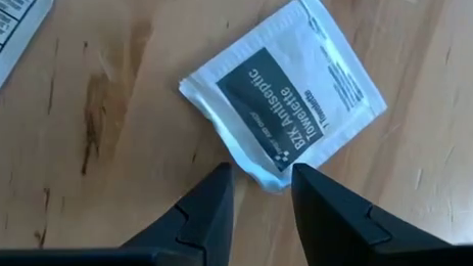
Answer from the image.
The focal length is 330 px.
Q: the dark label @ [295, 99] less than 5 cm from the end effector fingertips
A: Yes
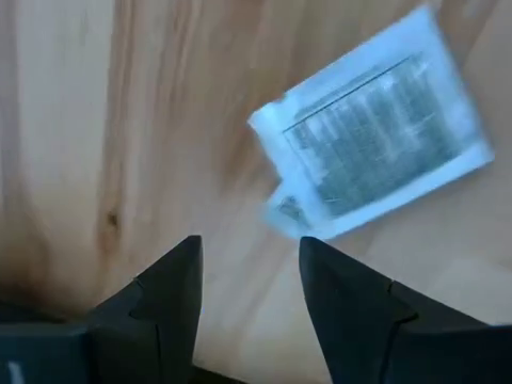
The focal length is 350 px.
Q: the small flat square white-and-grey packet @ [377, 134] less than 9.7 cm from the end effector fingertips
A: Yes
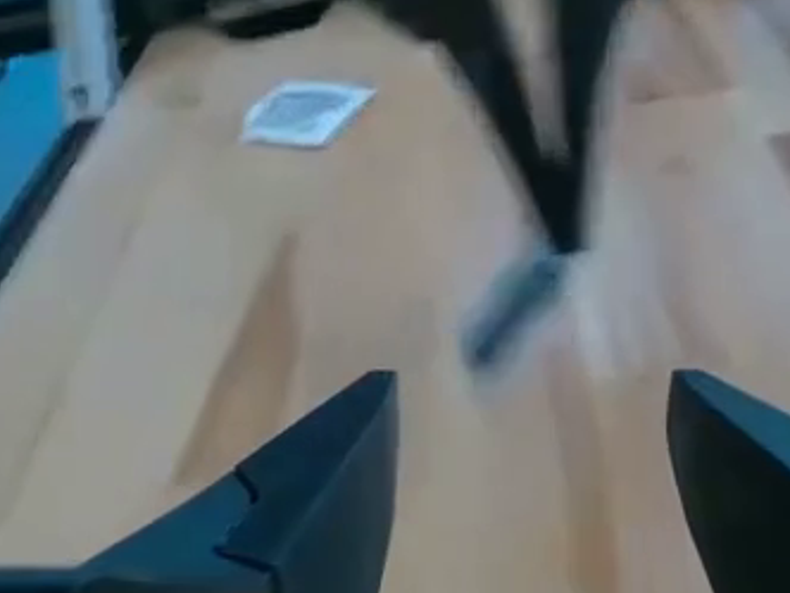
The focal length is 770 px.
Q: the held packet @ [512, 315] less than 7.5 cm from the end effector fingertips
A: No
